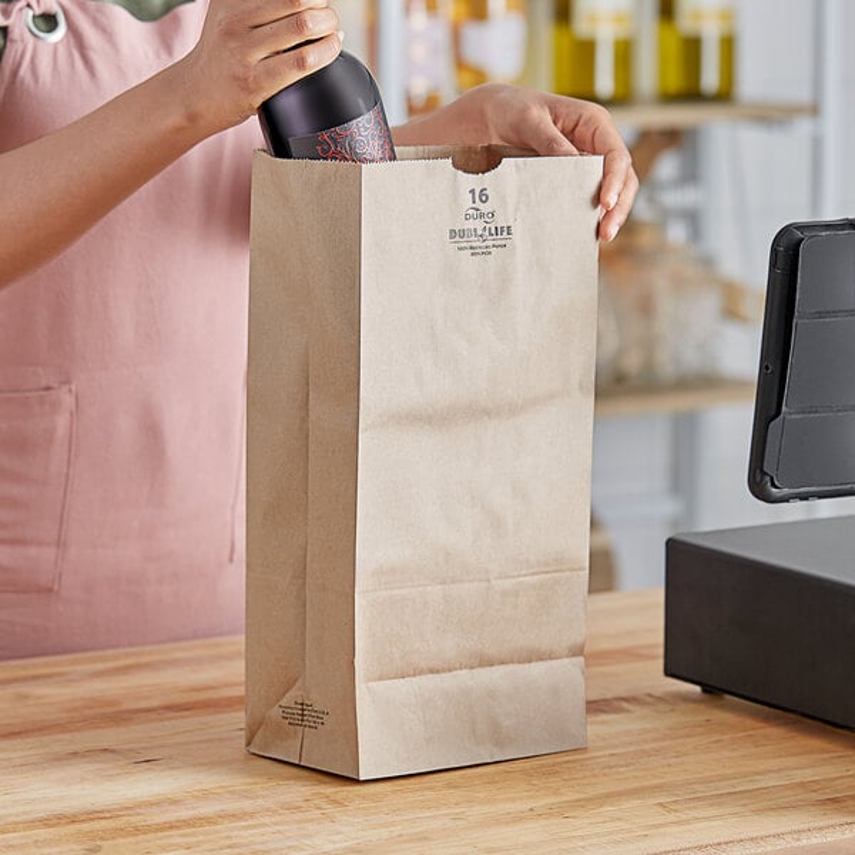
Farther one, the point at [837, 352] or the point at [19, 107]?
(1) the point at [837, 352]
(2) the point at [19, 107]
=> (2)
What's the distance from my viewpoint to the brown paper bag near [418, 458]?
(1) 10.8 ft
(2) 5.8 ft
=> (2)
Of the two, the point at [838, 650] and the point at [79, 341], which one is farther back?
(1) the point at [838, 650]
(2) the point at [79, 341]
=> (2)
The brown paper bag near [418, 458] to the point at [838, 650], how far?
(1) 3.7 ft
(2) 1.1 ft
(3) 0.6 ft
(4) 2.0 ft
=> (2)
